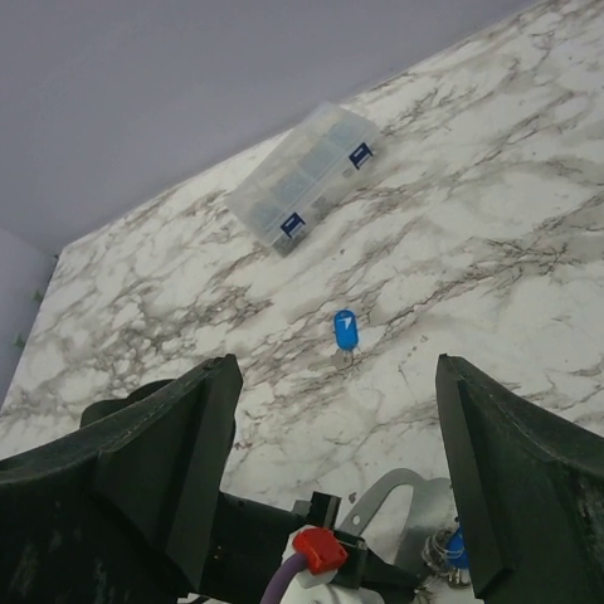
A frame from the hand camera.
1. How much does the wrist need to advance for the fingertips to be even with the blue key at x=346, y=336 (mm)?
222 millimeters
